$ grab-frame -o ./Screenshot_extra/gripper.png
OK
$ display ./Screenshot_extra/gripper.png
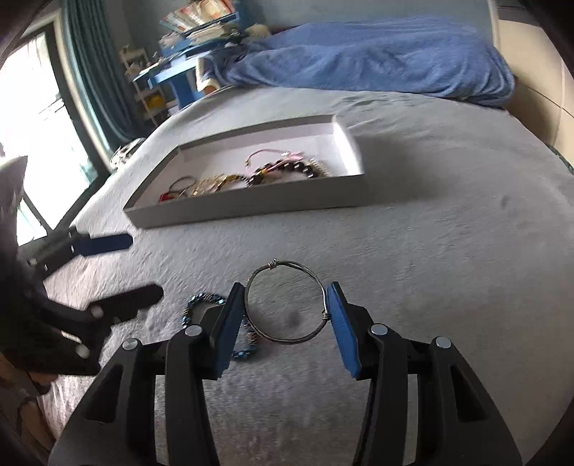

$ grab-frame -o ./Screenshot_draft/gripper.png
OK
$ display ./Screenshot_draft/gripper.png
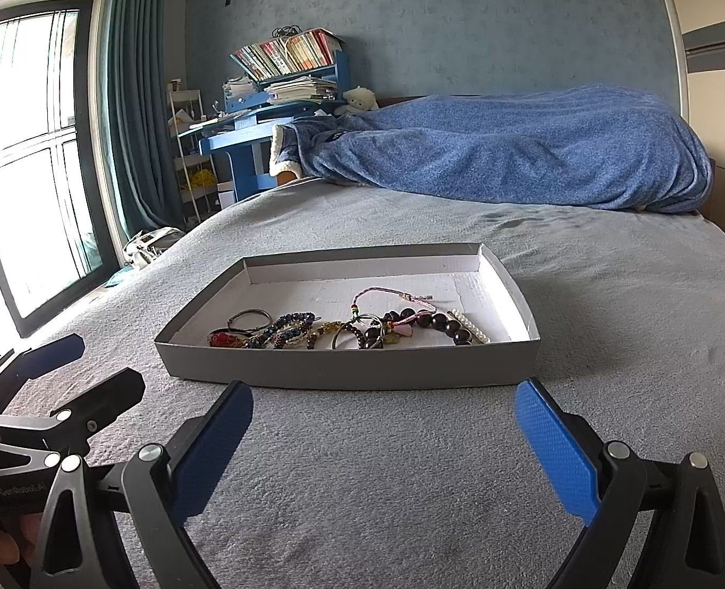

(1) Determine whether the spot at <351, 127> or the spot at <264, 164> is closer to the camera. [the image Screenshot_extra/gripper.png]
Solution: spot at <264, 164>
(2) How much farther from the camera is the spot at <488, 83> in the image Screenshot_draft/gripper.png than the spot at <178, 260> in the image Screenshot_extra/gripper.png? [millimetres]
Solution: 1094
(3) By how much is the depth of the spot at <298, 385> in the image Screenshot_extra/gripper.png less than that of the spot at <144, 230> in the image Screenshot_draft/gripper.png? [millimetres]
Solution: 1499
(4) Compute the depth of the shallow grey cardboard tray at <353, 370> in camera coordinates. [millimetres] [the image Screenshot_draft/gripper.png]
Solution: 207
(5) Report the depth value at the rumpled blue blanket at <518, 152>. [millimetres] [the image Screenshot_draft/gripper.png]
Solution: 747
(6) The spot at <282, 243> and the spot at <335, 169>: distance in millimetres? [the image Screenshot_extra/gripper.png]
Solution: 127
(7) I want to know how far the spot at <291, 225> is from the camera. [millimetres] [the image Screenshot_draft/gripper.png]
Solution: 629
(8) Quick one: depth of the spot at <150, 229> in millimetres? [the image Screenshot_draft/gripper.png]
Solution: 1628
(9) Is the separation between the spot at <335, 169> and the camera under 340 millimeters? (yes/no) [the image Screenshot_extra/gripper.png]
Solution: yes
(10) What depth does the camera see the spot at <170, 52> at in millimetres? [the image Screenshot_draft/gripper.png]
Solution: 1503
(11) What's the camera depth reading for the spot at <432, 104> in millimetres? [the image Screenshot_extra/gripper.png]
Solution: 445
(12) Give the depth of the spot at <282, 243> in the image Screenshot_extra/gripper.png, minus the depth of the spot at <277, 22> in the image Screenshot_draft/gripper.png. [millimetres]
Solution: -1236
